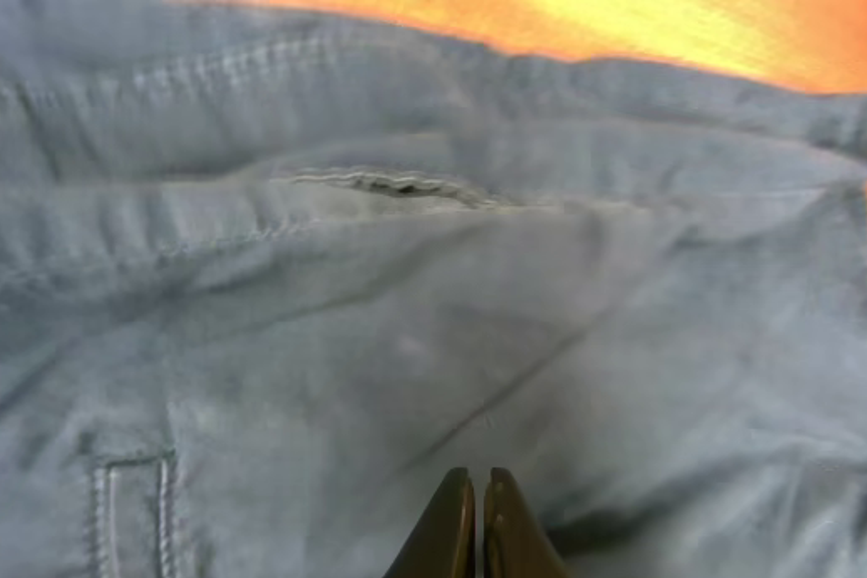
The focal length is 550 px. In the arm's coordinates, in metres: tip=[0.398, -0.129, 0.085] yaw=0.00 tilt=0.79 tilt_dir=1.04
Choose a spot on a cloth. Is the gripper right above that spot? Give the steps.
Cloth: at (362, 253)
Spot straight below the gripper: (350, 457)
Gap right in the image ≈ -0.001 m
Gap up in the image ≈ 0.068 m
Image right, in the arm's axes = (cos(yaw), sin(yaw)) = (cos(0.00), sin(0.00)) = (1.000, 0.000)
Image up, in the arm's axes = (-sin(yaw), cos(yaw)) = (0.000, 1.000)
Move = gap right × image right + gap up × image up = -0.001 × (1.000, 0.000) + 0.068 × (0.000, 1.000) = (-0.001, 0.068) m
Target = tip + move = (0.398, -0.129) + (-0.001, 0.068) = (0.397, -0.061) m
Length of the move = √((-0.001)² + 0.068²) = 0.068 m
Lined up (within 0.02 m)? 0.068 ≥ 0.02, so no
